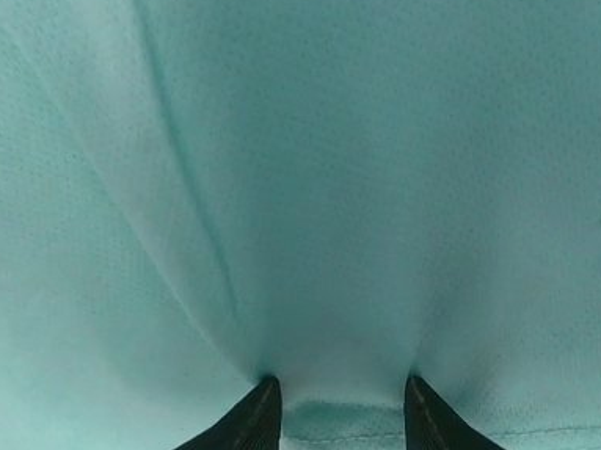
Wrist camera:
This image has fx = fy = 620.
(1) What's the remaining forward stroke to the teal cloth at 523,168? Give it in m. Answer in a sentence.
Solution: The along-axis distance from the fingertips to the teal cloth at 523,168 works out to 0.009 meters.
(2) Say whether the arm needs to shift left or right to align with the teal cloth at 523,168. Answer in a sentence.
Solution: Relative to the gripper, the teal cloth at 523,168 is on the right.
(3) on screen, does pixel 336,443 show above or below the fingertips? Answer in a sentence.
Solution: Pixel 336,443 appears below the fingertips in the image.
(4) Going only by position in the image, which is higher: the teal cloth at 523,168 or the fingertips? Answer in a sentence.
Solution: In the image, the teal cloth at 523,168 appears higher than the fingertips.
